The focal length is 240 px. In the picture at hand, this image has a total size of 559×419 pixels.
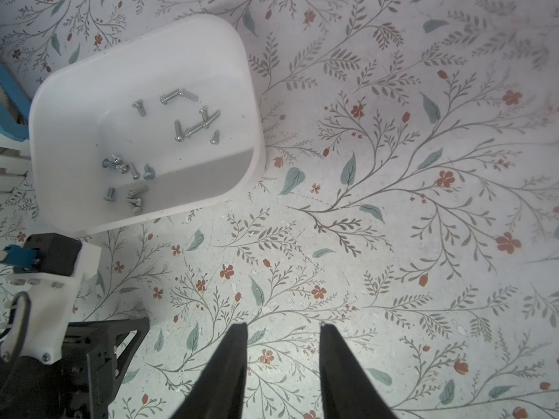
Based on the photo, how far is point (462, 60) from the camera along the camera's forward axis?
226mm

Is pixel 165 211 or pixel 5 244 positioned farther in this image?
pixel 5 244

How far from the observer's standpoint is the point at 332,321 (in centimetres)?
24.8

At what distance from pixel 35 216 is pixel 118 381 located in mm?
263

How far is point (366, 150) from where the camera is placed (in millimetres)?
243

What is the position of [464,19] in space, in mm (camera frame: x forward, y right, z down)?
(226, 183, -175)

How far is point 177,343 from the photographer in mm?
285

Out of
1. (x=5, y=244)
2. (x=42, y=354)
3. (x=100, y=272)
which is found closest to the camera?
(x=42, y=354)

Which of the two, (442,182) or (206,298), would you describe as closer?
(442,182)

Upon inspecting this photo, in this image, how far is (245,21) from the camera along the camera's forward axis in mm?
272

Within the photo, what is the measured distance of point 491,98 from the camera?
220mm

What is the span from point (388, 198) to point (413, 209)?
0.084 ft

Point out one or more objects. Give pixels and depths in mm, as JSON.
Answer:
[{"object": "box", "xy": [210, 177], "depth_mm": 275}]

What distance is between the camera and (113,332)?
0.219 metres

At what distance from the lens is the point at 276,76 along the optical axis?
263 mm

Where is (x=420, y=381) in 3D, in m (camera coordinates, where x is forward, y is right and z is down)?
(0.230, 0.138, 0.157)

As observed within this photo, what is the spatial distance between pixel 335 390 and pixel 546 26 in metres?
0.343

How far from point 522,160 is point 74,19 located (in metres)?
0.561
